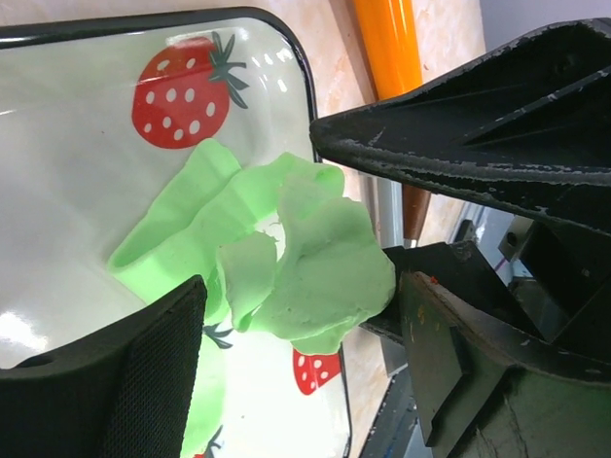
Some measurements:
How far away does point (256, 63) sit from the point where this was shot (millimeters)? -> It's about 207 millimeters away.
In three-dimensional space, how far apart are point (347, 417) and point (272, 186) (millimeters)? -> Straight line: 233 millimeters.
depth from camera for point (272, 186)
(in millimeters) -> About 210 millimeters.
